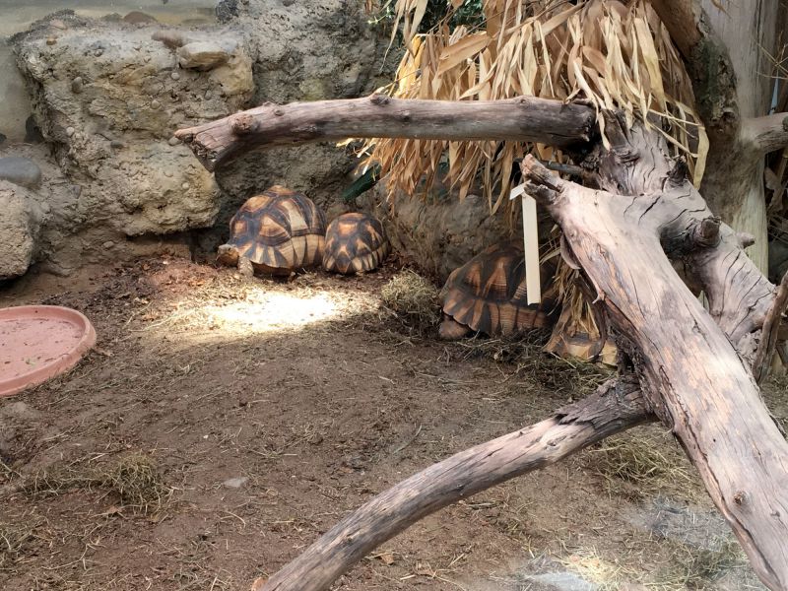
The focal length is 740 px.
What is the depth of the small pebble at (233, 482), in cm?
293.8
